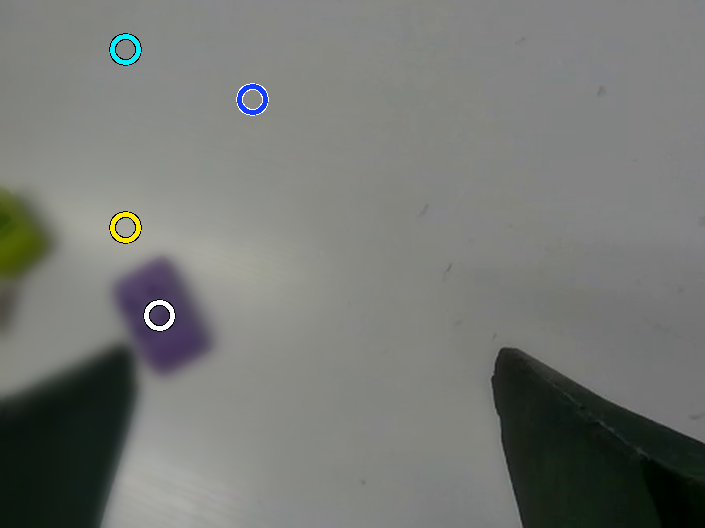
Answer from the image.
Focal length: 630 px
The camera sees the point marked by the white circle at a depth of 13 inches.
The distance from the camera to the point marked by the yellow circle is 15 inches.
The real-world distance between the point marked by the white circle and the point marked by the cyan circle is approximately 7 inches.
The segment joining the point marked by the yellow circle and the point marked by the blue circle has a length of 4 inches.
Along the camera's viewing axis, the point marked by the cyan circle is 16 inches out.
